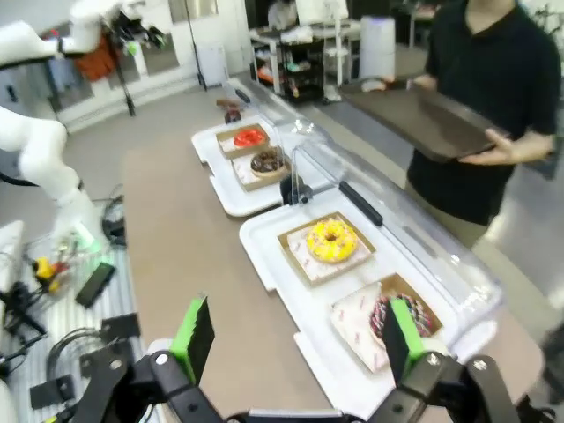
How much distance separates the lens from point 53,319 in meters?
0.709

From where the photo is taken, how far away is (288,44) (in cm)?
277.6

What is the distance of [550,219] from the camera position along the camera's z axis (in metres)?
1.710

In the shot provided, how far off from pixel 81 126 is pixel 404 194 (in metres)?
4.069

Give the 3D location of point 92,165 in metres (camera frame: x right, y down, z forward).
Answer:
(-1.792, -0.512, 2.632)

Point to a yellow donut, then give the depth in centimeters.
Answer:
[332, 241], 58.9 centimeters

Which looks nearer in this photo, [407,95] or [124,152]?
[407,95]

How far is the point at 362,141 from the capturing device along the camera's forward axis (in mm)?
2592

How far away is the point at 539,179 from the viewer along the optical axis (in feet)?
6.666

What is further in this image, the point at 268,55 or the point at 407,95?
the point at 268,55

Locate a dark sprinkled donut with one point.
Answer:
(380, 316)

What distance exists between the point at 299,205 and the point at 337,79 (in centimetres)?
293.8

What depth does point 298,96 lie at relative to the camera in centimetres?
312.5

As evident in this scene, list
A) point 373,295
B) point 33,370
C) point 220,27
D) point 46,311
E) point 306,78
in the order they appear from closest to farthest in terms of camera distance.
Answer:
point 373,295 → point 33,370 → point 46,311 → point 306,78 → point 220,27

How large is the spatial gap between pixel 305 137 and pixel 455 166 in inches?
17.70

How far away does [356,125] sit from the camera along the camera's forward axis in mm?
2817

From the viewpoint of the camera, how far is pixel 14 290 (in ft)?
2.381

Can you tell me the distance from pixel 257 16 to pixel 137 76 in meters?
1.693

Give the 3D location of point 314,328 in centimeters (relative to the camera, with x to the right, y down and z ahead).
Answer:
(5.1, 17.6, 49.5)
